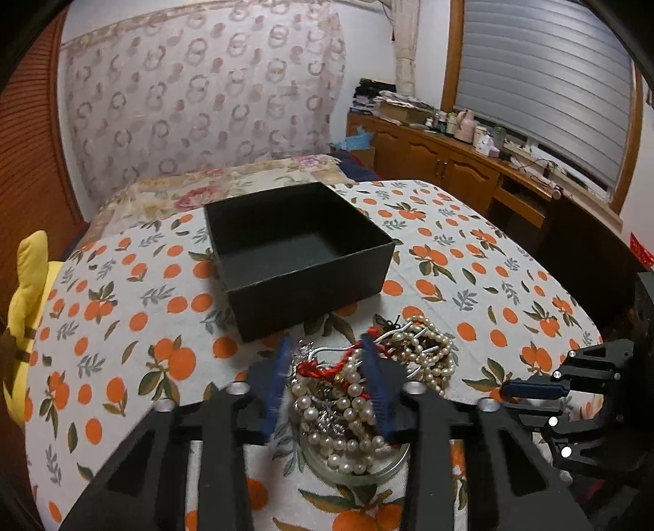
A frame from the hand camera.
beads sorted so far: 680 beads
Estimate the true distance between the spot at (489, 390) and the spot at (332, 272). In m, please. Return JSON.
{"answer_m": 0.157}
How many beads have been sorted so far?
So far, 680 beads have been sorted.
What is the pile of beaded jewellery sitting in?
a clear glass dish
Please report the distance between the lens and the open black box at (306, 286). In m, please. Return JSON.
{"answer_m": 0.167}
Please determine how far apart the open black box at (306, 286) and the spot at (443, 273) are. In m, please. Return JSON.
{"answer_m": 0.168}
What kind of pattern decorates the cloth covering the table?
orange fruits and green leaves
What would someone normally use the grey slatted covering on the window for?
It is used to block or control the light coming through the window.
